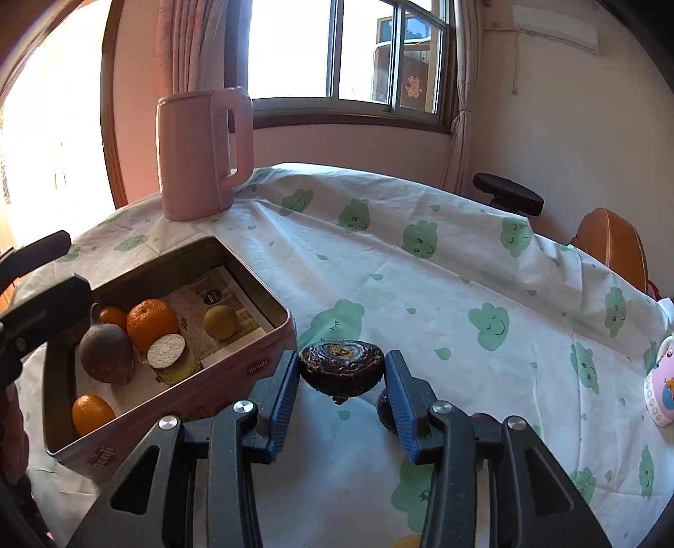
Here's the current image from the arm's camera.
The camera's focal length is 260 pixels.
What's the camera depth reading for pixel x=347, y=490?
0.111 m.
So how far is the open pink tin at x=236, y=375 from the pink kettle at x=202, y=156?
0.350 m.
Estimate, in the real 3D scene, the distance from pixel x=347, y=490 to pixel x=384, y=250.
0.249 m.
What's the distance from my viewpoint to the pink kettle at x=202, y=156?
0.319 m.
farther from camera: pixel x=384, y=250 or the open pink tin at x=236, y=375?
Pixel x=384, y=250.
What's the z-distance of pixel x=338, y=366 from the camera?
0.110 m.
What is the depth value of pixel x=181, y=154?
0.303 m.
